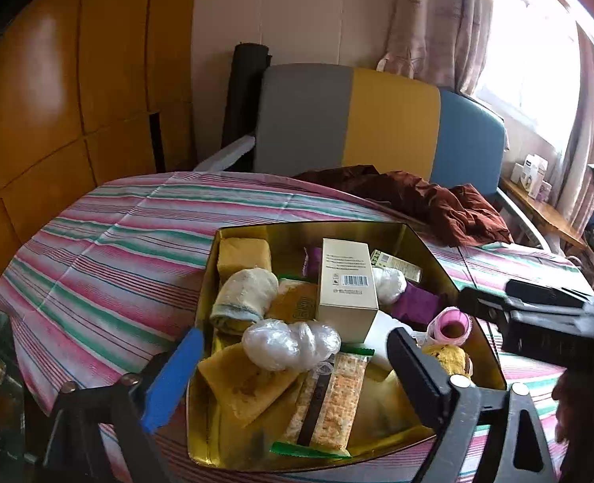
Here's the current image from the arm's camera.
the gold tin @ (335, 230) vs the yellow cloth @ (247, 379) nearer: The yellow cloth
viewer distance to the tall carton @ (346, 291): 203 mm
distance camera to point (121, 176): 811 mm
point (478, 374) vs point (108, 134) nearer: Point (478, 374)
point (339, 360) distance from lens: 194 mm
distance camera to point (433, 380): 64 mm
